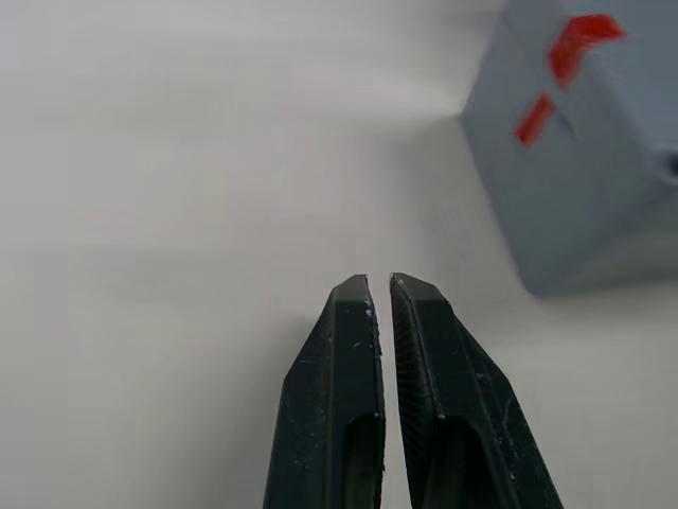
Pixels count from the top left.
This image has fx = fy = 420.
The point at 505,281 sits 13.6 cm from the camera.
In the comparison between the point at 634,151 and the point at 300,425, the closer to the camera is the point at 300,425.
In camera coordinates, the point at 637,142 has a depth of 8.9 cm.
Along the camera's viewing axis, the point at 571,148 is 10.9 cm out.
The depth of the point at 591,251 is 10.9 cm.
The point at 545,476 sits 5.3 cm from the camera.
The point at 634,151 and the point at 300,425 are 8.9 cm apart.
A string stretched from the point at 571,148 to the point at 637,142 would measure 2.1 cm.
